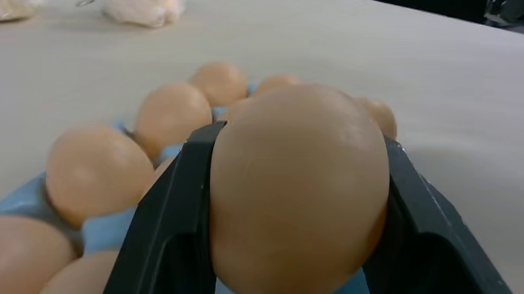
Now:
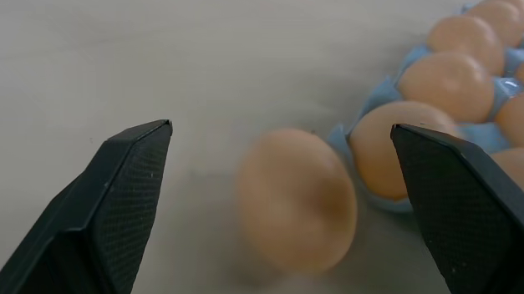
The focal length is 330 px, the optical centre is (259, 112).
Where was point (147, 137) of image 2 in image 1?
on the gripper
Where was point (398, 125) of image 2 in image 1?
on the gripper
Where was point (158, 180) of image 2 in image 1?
on the gripper
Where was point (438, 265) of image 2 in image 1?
on the gripper
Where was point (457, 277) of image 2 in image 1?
on the gripper
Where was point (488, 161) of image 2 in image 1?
on the gripper
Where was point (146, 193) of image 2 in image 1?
on the gripper
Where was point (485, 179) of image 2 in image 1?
on the gripper
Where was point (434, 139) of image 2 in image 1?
on the gripper
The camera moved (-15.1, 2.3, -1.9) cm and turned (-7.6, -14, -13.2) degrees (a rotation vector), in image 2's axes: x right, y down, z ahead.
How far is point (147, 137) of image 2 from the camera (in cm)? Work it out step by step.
In image 1: it moves with the camera, so can't triangulate
Estimated depth ≈ 8.3 cm
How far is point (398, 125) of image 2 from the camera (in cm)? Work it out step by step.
In image 1: it moves with the camera, so can't triangulate
Estimated depth ≈ 10.1 cm
